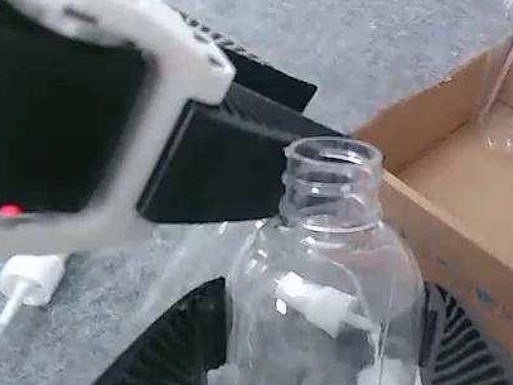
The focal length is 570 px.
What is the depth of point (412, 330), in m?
0.121
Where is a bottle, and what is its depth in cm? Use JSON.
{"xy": [327, 290], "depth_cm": 11.2}
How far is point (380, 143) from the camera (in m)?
0.301
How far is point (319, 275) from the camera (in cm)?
11.2
